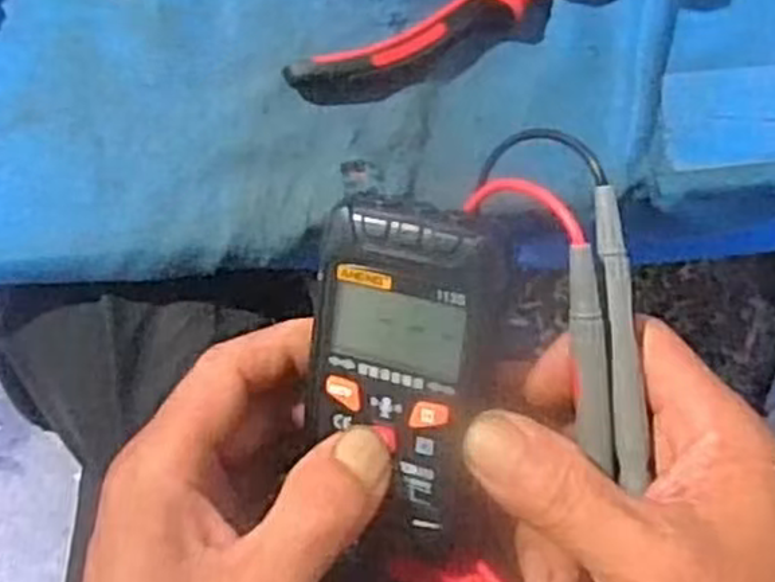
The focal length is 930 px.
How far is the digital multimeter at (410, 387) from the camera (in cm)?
29.9
